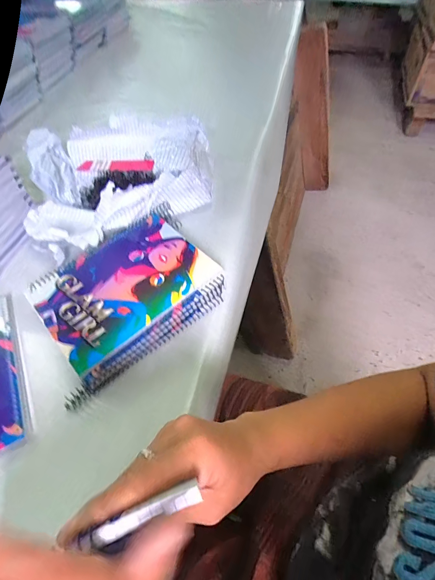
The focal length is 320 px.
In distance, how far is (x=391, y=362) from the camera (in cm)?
117.3

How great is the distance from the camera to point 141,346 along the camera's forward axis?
1.166ft

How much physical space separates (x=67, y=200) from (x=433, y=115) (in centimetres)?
208.5

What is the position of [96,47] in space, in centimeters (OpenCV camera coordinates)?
(-34.1, -68.5, 91.2)

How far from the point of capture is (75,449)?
0.323 metres

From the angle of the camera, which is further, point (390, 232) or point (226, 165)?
point (390, 232)

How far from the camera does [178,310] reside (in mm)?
372

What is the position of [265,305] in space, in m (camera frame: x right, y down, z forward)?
(0.144, 0.045, 0.960)

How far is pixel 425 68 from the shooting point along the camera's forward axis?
1612 millimetres

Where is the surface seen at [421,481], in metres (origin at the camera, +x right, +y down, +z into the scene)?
(0.149, 0.140, 0.237)

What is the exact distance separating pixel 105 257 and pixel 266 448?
0.985 ft

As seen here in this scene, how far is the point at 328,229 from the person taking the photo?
1.618m

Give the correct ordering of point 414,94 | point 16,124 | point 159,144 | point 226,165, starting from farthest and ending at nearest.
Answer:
point 414,94, point 16,124, point 226,165, point 159,144

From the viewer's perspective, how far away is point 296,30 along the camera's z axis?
0.921 metres

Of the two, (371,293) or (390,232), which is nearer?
(371,293)

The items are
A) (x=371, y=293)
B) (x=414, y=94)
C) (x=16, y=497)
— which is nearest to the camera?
(x=16, y=497)

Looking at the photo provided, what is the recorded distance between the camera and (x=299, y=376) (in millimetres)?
1189

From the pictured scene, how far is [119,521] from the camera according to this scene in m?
0.167

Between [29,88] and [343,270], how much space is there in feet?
4.105

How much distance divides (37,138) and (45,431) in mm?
434

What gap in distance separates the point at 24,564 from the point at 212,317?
0.956 feet

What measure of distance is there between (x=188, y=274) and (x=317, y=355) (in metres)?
0.951

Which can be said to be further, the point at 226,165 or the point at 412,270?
the point at 412,270
